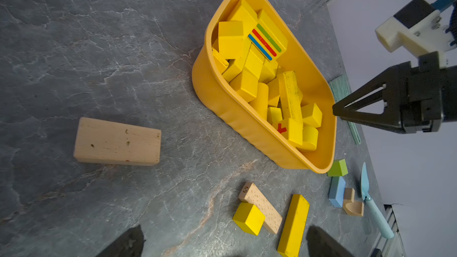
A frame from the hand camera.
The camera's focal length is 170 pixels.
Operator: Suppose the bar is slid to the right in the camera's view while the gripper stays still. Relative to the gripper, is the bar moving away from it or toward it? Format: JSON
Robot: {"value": "away from it"}
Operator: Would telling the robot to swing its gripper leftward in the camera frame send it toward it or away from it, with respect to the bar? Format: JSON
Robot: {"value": "away from it"}
